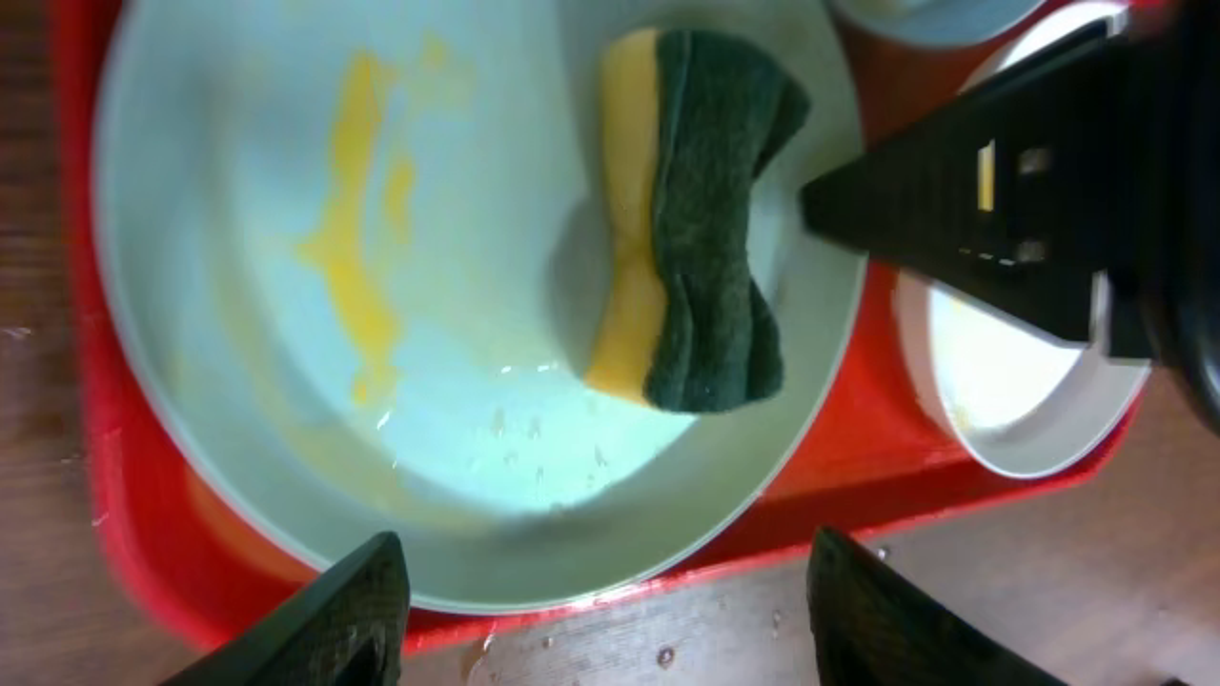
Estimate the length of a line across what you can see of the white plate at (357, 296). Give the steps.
Physical size ≈ 19.1 cm
Edge pixels: (111, 306), (856, 306)
Apparent size = 856 − 111 = 745 px
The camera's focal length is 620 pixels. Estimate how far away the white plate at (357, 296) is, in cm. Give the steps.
Depth = focal length × physical size / apparent size = 620 × 19.1 / 745 = 15.9 cm
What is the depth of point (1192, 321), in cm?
12.3
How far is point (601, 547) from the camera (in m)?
0.176
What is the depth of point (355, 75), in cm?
14.0
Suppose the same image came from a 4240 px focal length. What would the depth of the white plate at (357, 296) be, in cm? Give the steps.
Depth = focal length × physical size / apparent size = 4240 × 19.1 / 745 = 108.7 cm
